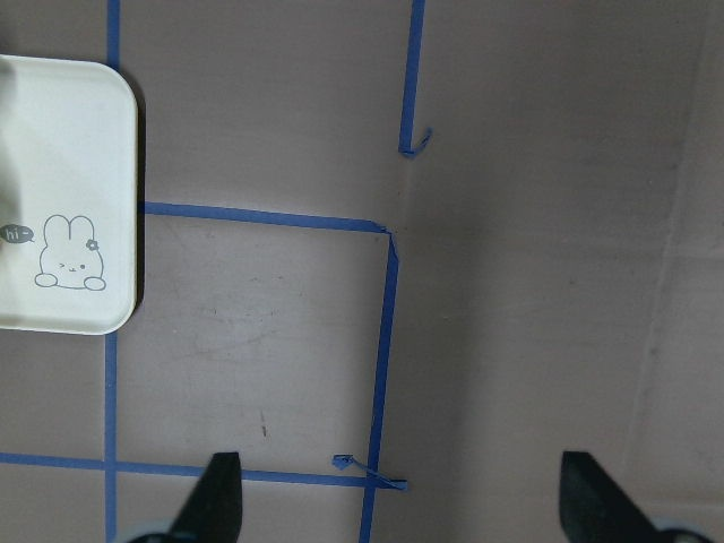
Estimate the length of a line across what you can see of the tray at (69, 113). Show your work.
Actual size: about 22.4 cm
Edge pixels: (68, 61), (68, 332)
Apparent size = 332 - 61 = 271 px
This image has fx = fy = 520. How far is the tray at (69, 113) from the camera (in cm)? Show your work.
Depth = focal length * actual size / apparent size = 520 * 22.4 / 271 = 43.0 cm
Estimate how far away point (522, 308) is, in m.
0.467
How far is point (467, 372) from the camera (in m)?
0.476
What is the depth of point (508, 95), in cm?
43.4
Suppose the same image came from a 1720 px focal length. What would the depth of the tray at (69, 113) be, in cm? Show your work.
Depth = focal length * actual size / apparent size = 1720 * 22.4 / 271 = 142.2 cm
